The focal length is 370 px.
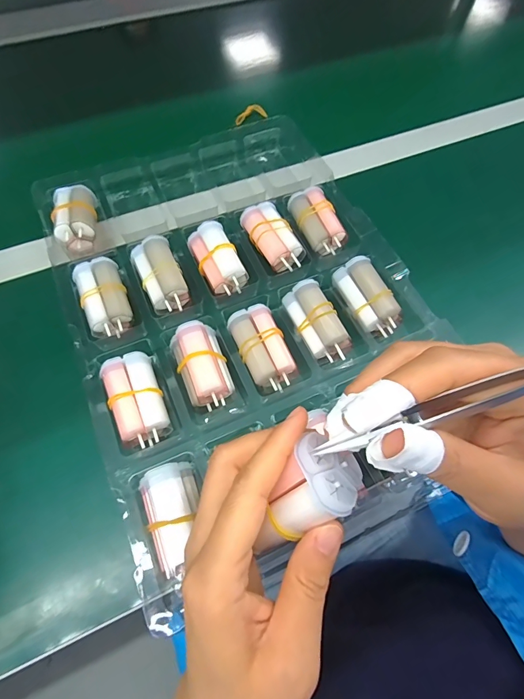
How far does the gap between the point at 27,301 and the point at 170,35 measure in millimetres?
1296

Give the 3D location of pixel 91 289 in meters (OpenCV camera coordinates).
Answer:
(-0.140, -0.049, 0.306)

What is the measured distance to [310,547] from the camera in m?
0.16

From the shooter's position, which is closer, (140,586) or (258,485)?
(258,485)

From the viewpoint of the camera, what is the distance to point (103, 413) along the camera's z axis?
270mm

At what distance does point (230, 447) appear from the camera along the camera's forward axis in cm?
18.1

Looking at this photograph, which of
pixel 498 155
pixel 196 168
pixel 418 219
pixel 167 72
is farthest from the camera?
pixel 167 72

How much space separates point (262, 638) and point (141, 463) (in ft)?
0.47

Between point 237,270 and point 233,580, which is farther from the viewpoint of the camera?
point 237,270

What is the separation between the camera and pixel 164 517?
235mm

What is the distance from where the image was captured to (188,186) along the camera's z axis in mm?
413

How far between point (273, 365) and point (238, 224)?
0.15 metres

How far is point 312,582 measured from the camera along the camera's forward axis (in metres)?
0.16

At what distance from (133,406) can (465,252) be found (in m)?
0.75

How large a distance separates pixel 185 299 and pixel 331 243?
14.3 centimetres

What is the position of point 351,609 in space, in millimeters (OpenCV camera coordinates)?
(69, 201, 289)

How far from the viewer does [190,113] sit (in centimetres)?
141.4

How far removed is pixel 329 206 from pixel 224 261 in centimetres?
11.6

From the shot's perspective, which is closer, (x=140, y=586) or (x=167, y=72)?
(x=140, y=586)

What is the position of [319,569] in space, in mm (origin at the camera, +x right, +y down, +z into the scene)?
(25, 95, 161)

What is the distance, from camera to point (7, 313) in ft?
1.30

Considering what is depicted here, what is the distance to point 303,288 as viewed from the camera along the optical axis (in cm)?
31.1

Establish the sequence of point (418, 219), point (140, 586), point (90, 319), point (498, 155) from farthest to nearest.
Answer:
point (418, 219) → point (498, 155) → point (90, 319) → point (140, 586)
